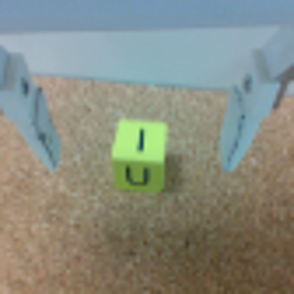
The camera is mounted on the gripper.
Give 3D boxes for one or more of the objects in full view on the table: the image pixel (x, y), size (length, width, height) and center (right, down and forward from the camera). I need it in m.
- yellow-green letter cube: [138, 148], [0.040, 0.035, 0.037], [-0.004, 0.006, 0.255] m

